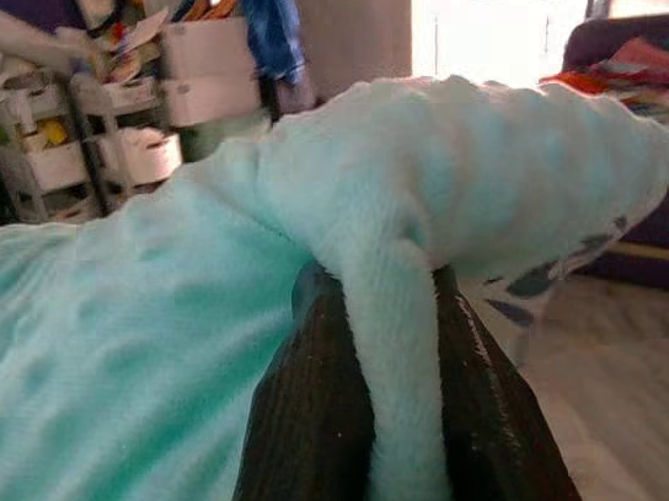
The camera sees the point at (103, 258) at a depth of 0.124 metres.
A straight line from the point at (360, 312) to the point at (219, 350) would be 0.045 metres long.
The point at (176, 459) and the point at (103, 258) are 0.056 metres apart.
